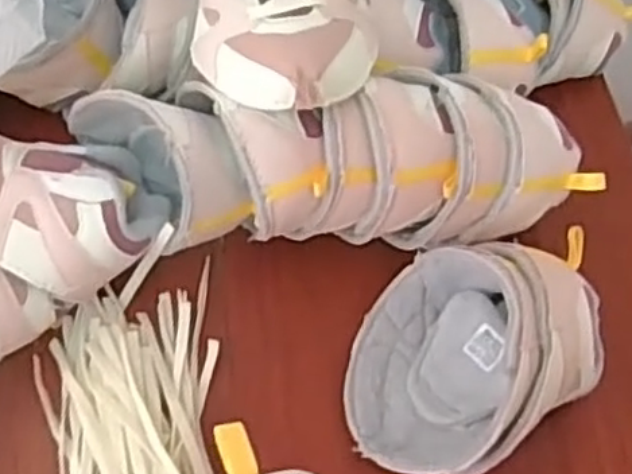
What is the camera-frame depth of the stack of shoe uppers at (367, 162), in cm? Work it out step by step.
Opposite edges: (80, 145), (581, 148)
Actual size across the line of sight: about 29.8 cm
Apparent size = sqrt((581 - 80)^2 + (148 - 145)^2) = 501 px
Focal length: about 870 px
Depth = focal length * actual size / apparent size = 870 * 29.8 / 501 = 51.7 cm
